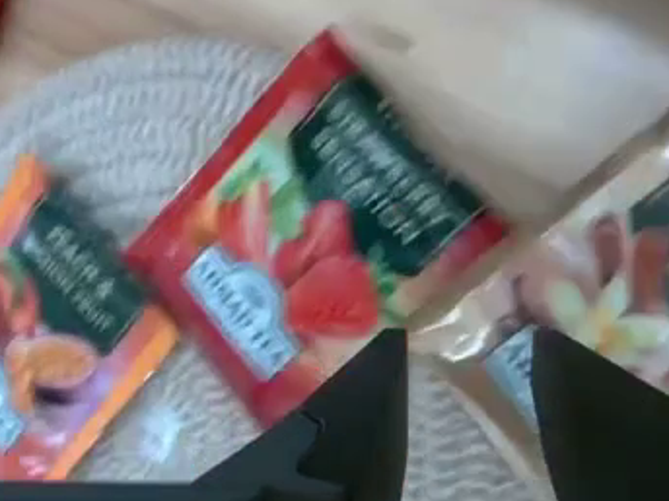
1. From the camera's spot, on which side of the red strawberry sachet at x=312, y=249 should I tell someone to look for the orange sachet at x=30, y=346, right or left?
left
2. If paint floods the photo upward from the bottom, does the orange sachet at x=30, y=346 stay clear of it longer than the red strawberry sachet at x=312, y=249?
no
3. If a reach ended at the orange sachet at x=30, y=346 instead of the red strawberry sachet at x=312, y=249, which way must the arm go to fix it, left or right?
right
